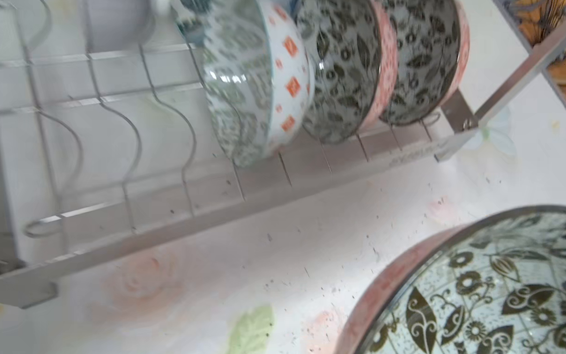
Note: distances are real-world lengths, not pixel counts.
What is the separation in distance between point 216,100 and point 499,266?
246 millimetres

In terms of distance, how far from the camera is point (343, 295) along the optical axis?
26.3 centimetres

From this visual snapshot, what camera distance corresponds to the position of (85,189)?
0.280 m

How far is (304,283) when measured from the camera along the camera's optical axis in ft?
0.867

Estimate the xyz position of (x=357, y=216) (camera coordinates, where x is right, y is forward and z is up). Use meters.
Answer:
(0.073, 0.296, -0.036)

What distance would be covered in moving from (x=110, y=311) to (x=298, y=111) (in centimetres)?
19.2

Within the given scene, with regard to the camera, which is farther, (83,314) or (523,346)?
(83,314)

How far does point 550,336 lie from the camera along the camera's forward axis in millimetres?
106

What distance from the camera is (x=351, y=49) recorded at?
0.290 meters

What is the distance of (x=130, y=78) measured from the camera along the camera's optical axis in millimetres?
328

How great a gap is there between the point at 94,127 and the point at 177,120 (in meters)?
0.065

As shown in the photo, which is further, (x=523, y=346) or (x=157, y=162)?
(x=157, y=162)

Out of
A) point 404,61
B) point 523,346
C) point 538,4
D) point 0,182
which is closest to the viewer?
point 523,346

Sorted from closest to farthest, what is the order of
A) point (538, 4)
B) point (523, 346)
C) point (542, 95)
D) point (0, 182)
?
point (523, 346), point (0, 182), point (542, 95), point (538, 4)

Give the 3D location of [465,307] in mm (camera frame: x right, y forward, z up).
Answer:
(76, 116, -51)

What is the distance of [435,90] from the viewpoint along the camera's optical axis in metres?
0.288

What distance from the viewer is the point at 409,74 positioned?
0.316 meters

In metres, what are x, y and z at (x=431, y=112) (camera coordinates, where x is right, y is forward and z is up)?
(0.127, 0.253, 0.051)

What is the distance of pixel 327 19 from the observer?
0.929 ft

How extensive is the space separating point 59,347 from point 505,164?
0.456 meters

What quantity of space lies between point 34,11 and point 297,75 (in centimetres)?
28.8

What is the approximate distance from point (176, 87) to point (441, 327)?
0.992ft
